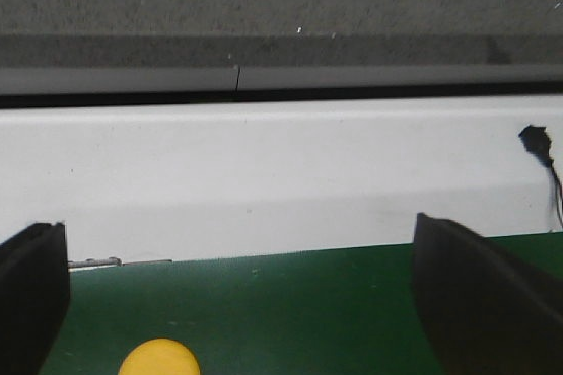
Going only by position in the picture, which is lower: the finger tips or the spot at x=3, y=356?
the spot at x=3, y=356
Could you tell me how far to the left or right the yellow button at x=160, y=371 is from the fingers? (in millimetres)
left 39mm
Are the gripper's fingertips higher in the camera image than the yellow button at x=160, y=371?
yes
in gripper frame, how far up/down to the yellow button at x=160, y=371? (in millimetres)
down 135mm
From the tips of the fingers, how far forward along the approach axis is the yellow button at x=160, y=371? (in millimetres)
about 109mm
